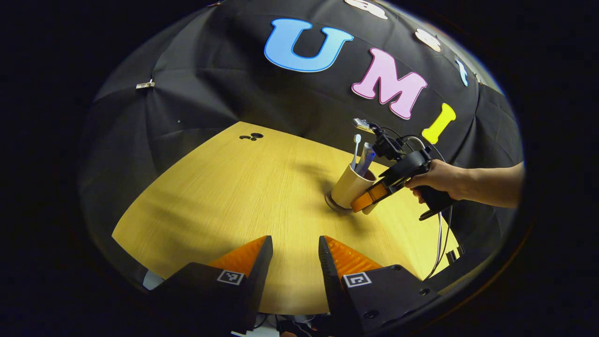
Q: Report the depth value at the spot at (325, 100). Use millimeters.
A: 570 mm
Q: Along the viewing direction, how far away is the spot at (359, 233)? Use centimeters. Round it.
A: 31 cm
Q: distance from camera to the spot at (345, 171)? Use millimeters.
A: 338 mm
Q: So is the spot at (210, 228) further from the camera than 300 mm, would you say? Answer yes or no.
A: no
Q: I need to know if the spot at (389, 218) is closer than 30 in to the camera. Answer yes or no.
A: yes
